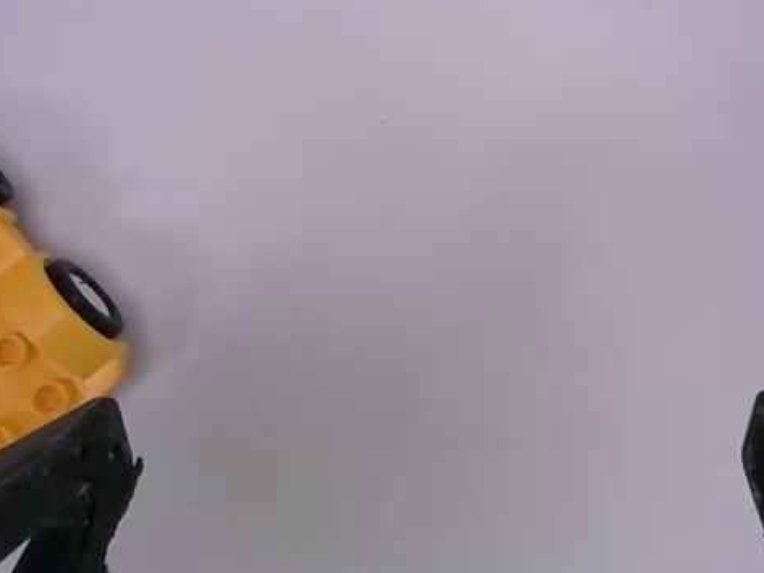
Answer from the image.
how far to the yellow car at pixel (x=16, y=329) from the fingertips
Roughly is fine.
It measures 0.13 m.
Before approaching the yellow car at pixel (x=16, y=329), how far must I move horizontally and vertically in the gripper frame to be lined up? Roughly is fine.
You'd move 0.11 m left and 0.03 m down.
